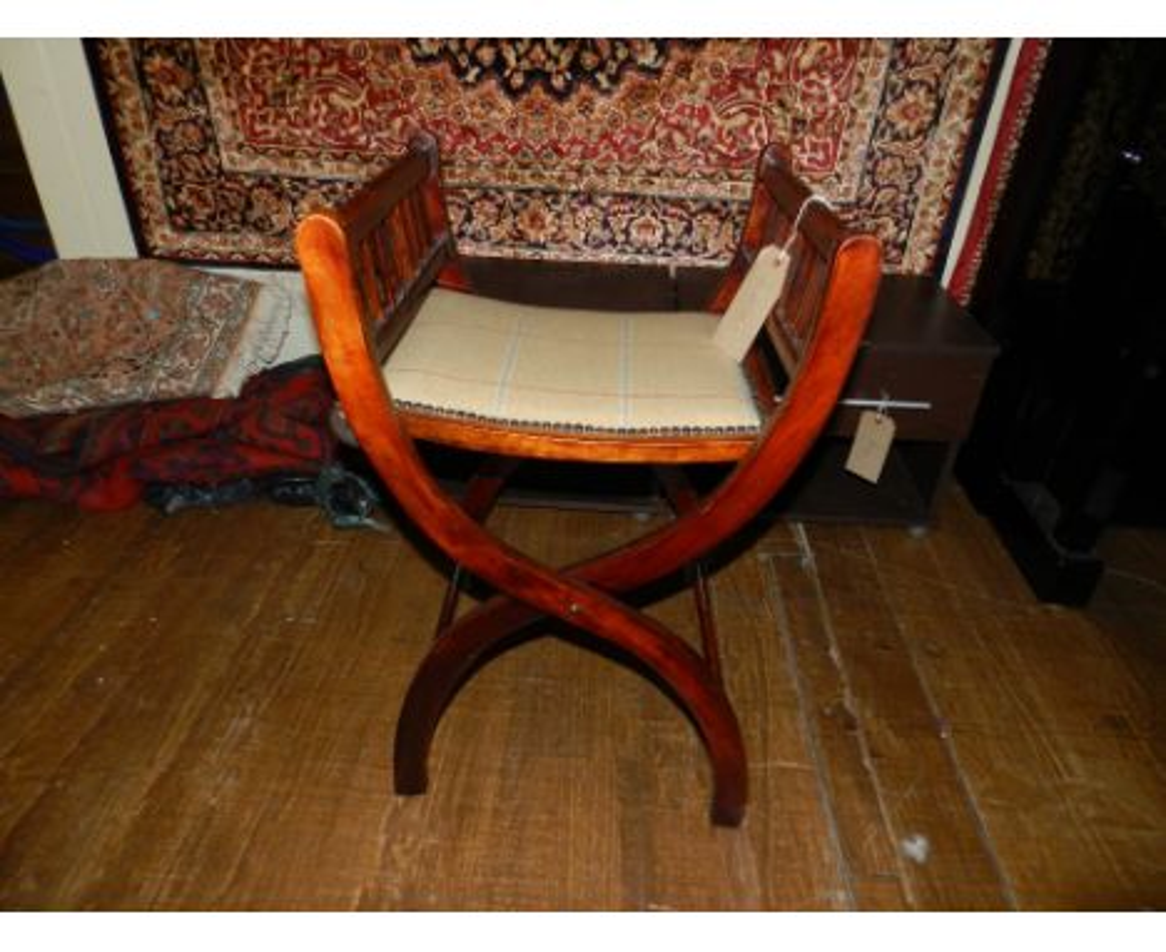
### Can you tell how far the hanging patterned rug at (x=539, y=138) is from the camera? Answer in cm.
about 182.4 cm

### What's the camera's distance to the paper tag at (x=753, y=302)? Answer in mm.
about 1185 mm

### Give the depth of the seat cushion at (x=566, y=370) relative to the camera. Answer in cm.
about 116.4 cm

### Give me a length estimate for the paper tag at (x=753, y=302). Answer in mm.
about 127 mm

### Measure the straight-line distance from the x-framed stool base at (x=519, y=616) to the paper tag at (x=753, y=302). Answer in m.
about 0.436 m

